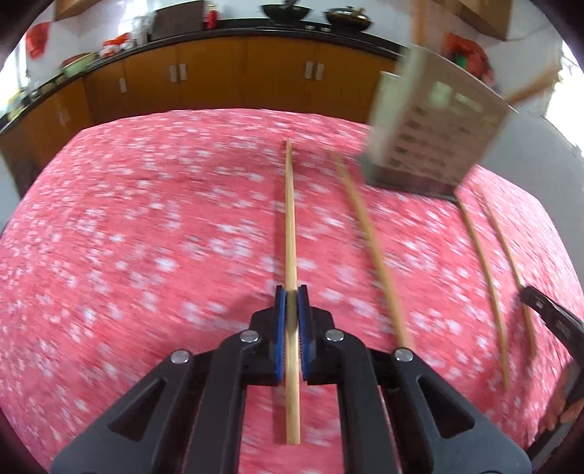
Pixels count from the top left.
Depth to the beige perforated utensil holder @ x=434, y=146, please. roughly 6 in
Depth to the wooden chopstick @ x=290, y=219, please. roughly 6 in
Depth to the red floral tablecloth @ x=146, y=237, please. roughly 6 in
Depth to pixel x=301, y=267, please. roughly 6 in
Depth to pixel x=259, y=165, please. roughly 8 in
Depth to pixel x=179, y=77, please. roughly 35 in
